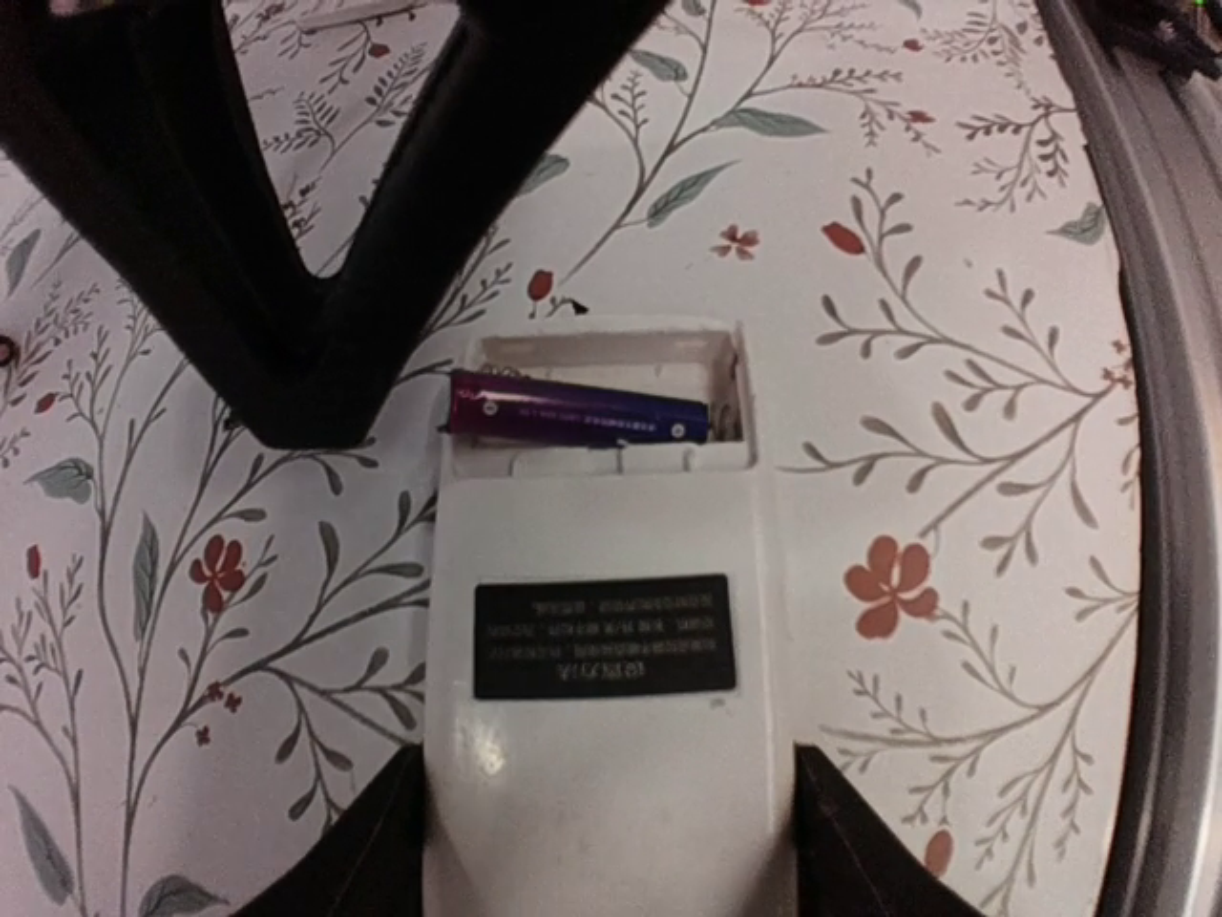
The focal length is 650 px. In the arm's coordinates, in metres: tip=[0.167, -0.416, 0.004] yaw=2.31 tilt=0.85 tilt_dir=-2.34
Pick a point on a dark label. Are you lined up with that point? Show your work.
Dark label: pixel (617, 639)
Spot straight below the gripper: (608, 779)
Error right in the image ≈ 0.002 m
Error up in the image ≈ 0.021 m
Image right, in the arm's axes = (cos(yaw), sin(yaw)) = (cos(2.31), sin(2.31)) = (-0.674, 0.739)
Image up, in the arm's axes = (-sin(yaw), cos(yaw)) = (-0.739, -0.674)
Move = error right × image right + error up × image up = 0.002 × (-0.674, 0.739) + 0.021 × (-0.739, -0.674) = (-0.017, -0.013) m
Goal = tip + move = (0.167, -0.416) + (-0.017, -0.013) = (0.150, -0.429) m
Length of the move = √((-0.017)² + (-0.013)²) = 0.021 m
Lined up (within 0.02 m)? 0.021 ≥ 0.02, so no
